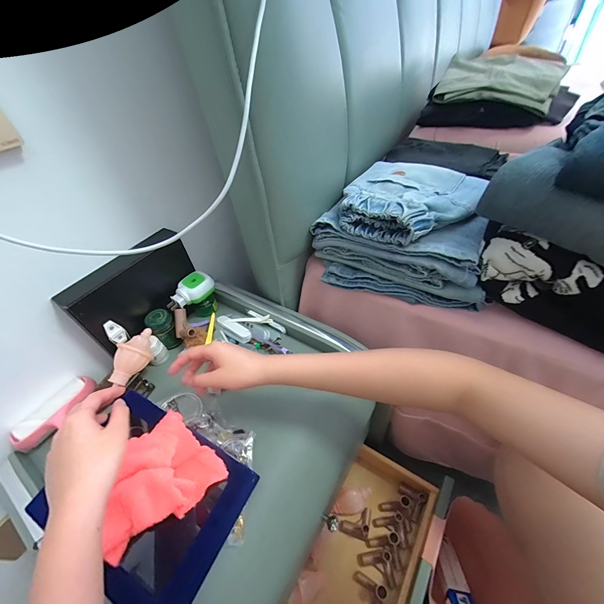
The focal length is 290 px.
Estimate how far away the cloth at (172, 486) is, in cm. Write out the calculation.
Edge pixels: (102, 554), (224, 464)
True size: about 16.5 cm
Size in the image = sqrt((224 - 102)^2 + (554 - 464)^2) = 152 px
Distance from the camera = focal length * true size / size in the image = 290 * 16.5 / 152 = 31.5 cm
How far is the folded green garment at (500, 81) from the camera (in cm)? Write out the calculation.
Edge pixels: (443, 74), (559, 89)
True size: about 25.3 cm
Size in the image = sqrt((559 - 443)^2 + (89 - 74)^2) = 117 px
Distance from the camera = focal length * true size / size in the image = 290 * 25.3 / 117 = 62.7 cm
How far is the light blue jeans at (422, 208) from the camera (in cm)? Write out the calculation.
Edge pixels: (342, 193), (475, 212)
True size: about 21.3 cm
Size in the image = sqrt((475 - 342)^2 + (212 - 193)^2) = 134 px
Distance from the camera = focal length * true size / size in the image = 290 * 21.3 / 134 = 46.1 cm
